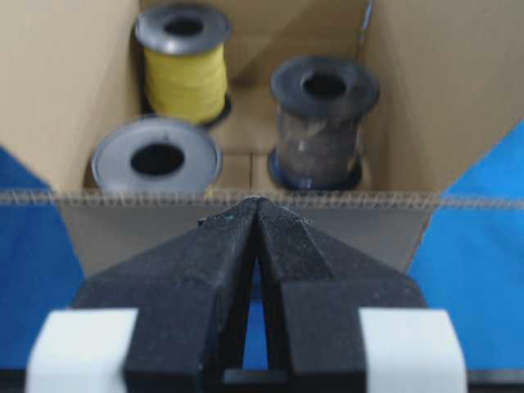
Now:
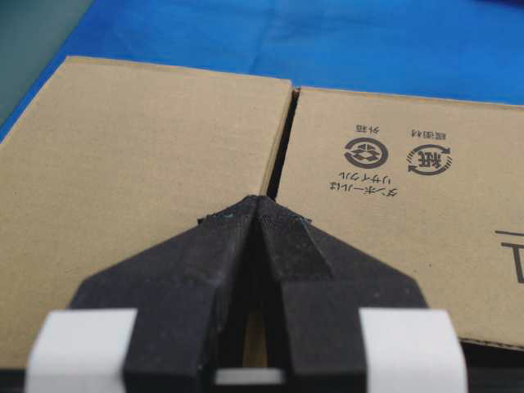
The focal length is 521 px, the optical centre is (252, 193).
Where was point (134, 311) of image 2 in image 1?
on the gripper
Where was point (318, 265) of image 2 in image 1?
on the gripper
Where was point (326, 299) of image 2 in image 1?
on the gripper
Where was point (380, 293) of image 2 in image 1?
on the gripper
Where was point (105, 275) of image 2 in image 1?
on the gripper
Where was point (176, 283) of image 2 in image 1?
on the gripper
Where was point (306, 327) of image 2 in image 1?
on the gripper
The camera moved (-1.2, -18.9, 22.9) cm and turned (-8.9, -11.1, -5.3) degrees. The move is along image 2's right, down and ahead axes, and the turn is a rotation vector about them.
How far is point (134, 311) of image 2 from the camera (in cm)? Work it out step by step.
Match in image 1: it moves with the camera, so can't triangulate
Depth by eye: about 7.2 cm
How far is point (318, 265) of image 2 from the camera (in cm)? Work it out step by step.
Match in image 1: it moves with the camera, so can't triangulate
Depth by eye: about 8.8 cm
